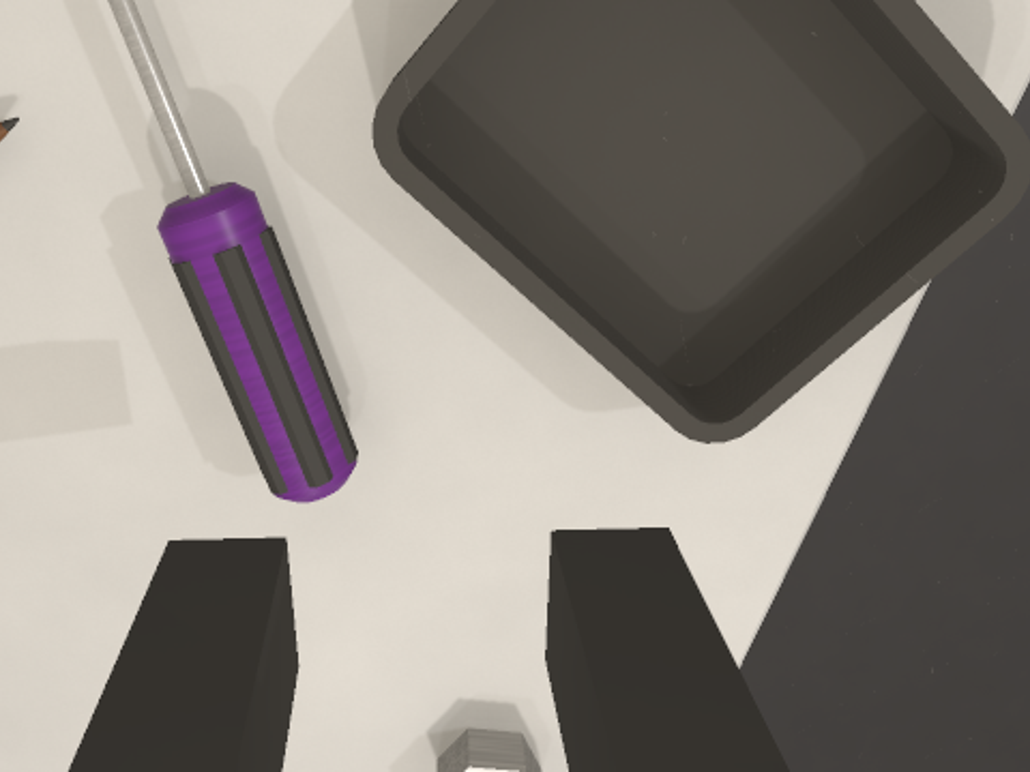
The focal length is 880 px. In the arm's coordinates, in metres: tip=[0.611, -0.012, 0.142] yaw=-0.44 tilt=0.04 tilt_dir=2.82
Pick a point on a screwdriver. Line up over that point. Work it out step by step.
Screwdriver: pixel (247, 307)
Spot straight below the gripper: (432, 326)
Offset right in the image ≈ -0.035 m
Offset up in the image ≈ 0.012 m
Image right, in the arm's axes = (cos(yaw), sin(yaw)) = (cos(-0.44), sin(-0.44)) = (0.905, -0.426)
Image up, in the arm's axes = (-sin(yaw), cos(yaw)) = (0.426, 0.905)
Move = offset right × image right + offset up × image up = -0.035 × (0.905, -0.426) + 0.012 × (0.426, 0.905) = (-0.027, 0.026) m
Target = tip + move = (0.611, -0.012) + (-0.027, 0.026) = (0.584, 0.014) m
Distance to move = √((-0.027)² + 0.026²) = 0.037 m
Lined up before moving (within 0.02 m)? 0.037 ≥ 0.02, so no
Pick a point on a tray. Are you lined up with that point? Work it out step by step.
Tray: pixel (704, 179)
Spot straight below the gripper: (432, 326)
Offset right in the image ≈ 0.056 m
Offset up in the image ≈ 0.032 m
Image right, in the arm's axes = (cos(yaw), sin(yaw)) = (cos(-0.44), sin(-0.44)) = (0.905, -0.426)
Image up, in the arm's axes = (-sin(yaw), cos(yaw)) = (0.426, 0.905)
Move = offset right × image right + offset up × image up = 0.056 × (0.905, -0.426) + 0.032 × (0.426, 0.905) = (0.064, 0.005) m
Target = tip + move = (0.611, -0.012) + (0.064, 0.005) = (0.675, -0.007) m
Distance to move = √(0.064² + 0.005²) = 0.064 m
Lined up (within 0.02 m)? 0.064 ≥ 0.02, so no
